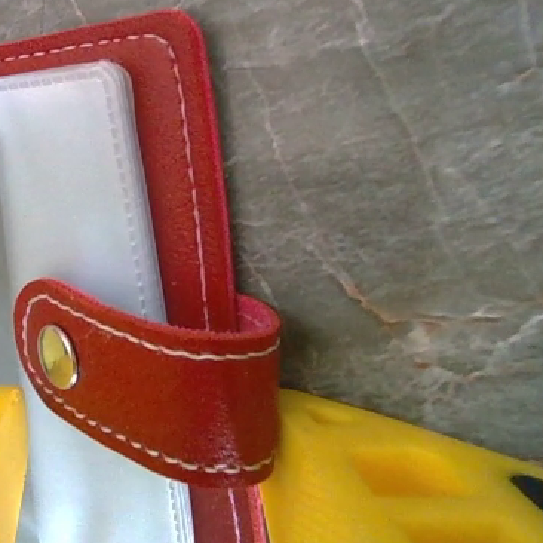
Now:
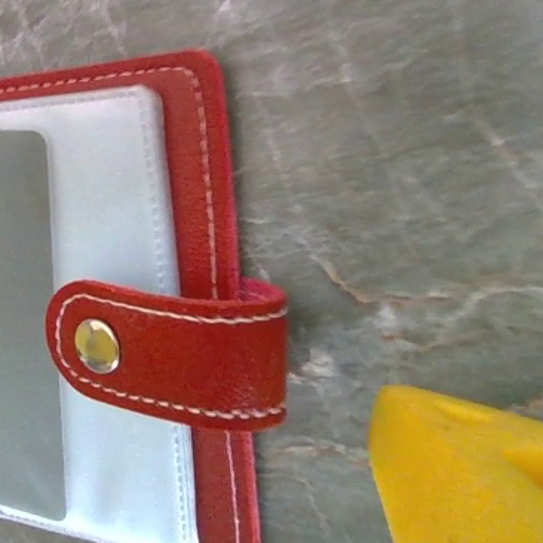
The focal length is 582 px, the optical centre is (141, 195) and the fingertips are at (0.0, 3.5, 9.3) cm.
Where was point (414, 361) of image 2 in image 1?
[455, 394]
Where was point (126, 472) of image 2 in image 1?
[111, 510]
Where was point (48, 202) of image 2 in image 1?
out of view
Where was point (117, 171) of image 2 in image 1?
[81, 166]
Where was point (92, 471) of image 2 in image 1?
[69, 500]
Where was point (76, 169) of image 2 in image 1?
[32, 163]
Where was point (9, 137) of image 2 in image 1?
out of view
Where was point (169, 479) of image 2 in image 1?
[166, 528]
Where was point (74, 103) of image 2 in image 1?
[27, 85]
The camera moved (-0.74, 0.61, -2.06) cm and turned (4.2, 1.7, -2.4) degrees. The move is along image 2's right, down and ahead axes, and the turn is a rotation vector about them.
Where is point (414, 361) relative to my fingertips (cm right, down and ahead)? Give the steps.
Match in image 1: (455, 394)
Lens distortion: small
Corrected for the turn = (455, 394) rotated by (-4.2, -1.7, 2.4) degrees = (432, 452)
Disparity in y = 452 − 361 = 91 px
Pixels from centre = 452 − 195 = 257 px
Depth = (focal length × move down − pixels from centre × move ahead) / disparity = (582 × 0.61 − 257 × (-2.06)) / 91 = (355.02 − (-529.42)) / 91 = 884.44 / 91 = 9.7 cm
Right of the camera = (x − centre x) × depth / focal length = (414 − 141) × 9.7 / 582 = 4.5 cm
Down from the camera = (y − centre y) × depth / focal length = (361 − 195) × 9.7 / 582 = 2.8 cm
From the fingertips = (right, down, depth) − fingertips = (4.5, 2.8, 9.7) − (0.0, 3.5, 9.3) = (4.5, -0.7, 0.4) cm
Between the fingers? maybe
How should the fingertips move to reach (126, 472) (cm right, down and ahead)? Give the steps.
Match in image 1: (111, 510)
Lens distortion: small
Corrected for the turn = (111, 510) rotated by (-4.2, -1.7, 2.4) degrees = (77, 566)
Disparity in y = 566 − 472 = 94 px
Pixels from centre = 566 − 195 = 371 px
Depth = (focal length × move down − pixels from centre × move ahead) / disparity = (582 × 0.61 − 371 × (-2.06)) / 94 = (355.02 − (-764.26)) / 94 = 1119.28 / 94 = 11.9 cm
Right of the camera = (x − centre x) × depth / focal length = (126 − 141) × 11.9 / 582 = -0.3 cm
Down from the camera = (y − centre y) × depth / focal length = (472 − 195) × 11.9 / 582 = 5.7 cm
From the fingertips = (right, down, depth) − fingertips = (-0.3, 5.7, 11.9) − (0.0, 3.5, 9.3) = (-0.3, 2.2, 2.6) cm
Between the fingers? no
